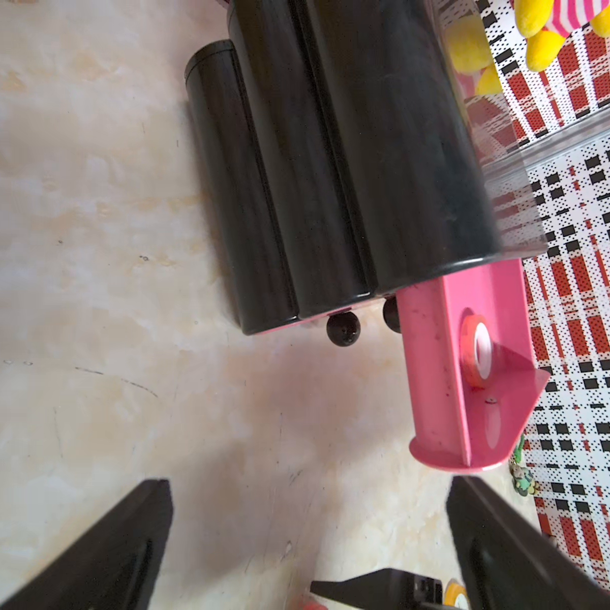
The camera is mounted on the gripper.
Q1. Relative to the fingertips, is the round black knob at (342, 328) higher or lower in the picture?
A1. The round black knob at (342, 328) is higher in the picture.

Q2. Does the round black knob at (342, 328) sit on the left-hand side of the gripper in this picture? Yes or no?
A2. No.

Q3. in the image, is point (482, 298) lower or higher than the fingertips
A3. In the image, point (482, 298) appears higher than the fingertips.

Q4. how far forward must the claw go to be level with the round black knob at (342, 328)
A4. It's 19.3 centimetres.

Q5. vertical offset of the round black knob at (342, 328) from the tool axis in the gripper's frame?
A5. It's 6.6 centimetres down.

